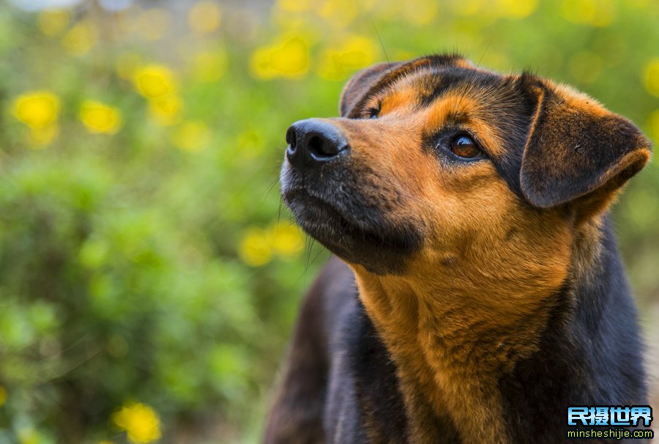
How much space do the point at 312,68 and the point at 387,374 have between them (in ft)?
14.9

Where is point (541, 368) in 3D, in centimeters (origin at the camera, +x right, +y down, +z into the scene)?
(85, 59, 292)

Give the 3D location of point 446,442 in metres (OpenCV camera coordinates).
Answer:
(0.49, 0.92, 3.04)

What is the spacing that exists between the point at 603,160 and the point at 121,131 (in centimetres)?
431

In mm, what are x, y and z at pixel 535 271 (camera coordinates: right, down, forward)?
(837, 201, 2953)

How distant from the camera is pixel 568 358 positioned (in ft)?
9.57

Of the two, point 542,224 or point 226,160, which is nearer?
point 542,224

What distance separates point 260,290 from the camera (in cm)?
632

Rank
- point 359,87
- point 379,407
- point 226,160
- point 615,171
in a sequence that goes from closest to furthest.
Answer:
point 615,171, point 379,407, point 359,87, point 226,160

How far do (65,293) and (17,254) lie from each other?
1.21ft

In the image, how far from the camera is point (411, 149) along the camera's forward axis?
2.96 metres

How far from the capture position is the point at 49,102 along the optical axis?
15.0 ft

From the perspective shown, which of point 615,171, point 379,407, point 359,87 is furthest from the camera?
point 359,87

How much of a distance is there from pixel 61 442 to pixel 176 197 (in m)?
2.00

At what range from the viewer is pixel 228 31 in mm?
8172

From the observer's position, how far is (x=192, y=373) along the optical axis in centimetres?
504

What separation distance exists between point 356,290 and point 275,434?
4.27ft

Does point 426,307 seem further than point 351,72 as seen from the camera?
No

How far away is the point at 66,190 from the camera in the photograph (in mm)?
4398

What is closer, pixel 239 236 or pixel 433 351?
pixel 433 351

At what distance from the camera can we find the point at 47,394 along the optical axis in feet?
14.1

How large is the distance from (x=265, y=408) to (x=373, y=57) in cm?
340

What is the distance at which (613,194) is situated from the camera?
2.90 m
